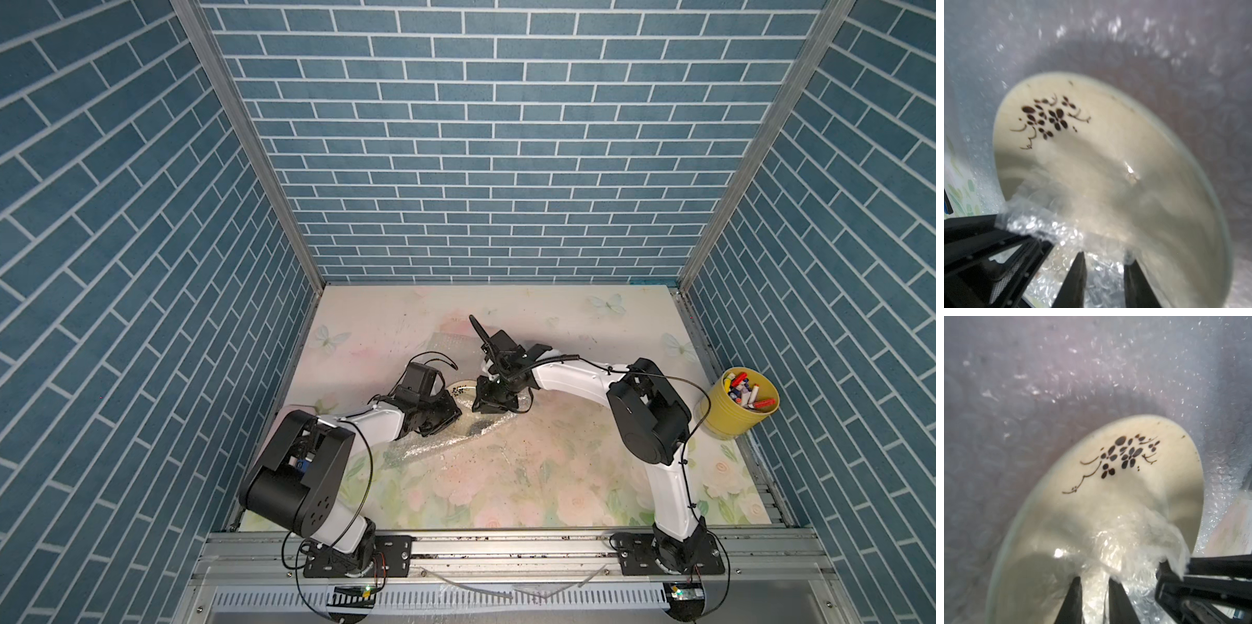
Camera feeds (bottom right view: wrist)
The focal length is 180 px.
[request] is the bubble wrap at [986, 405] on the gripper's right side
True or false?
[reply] False
